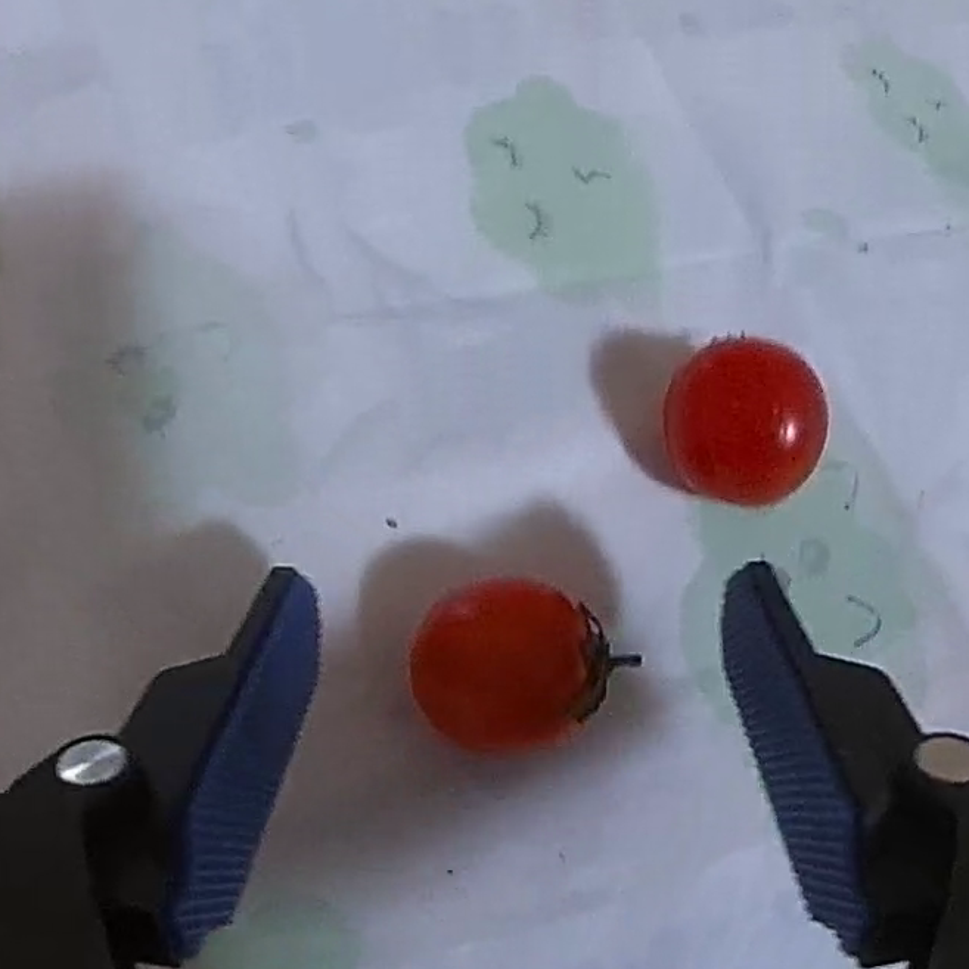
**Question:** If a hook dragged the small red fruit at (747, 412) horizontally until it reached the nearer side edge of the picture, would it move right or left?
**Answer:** right

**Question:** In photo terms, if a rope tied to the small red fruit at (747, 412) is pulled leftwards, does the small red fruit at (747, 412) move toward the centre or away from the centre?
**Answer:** toward the centre

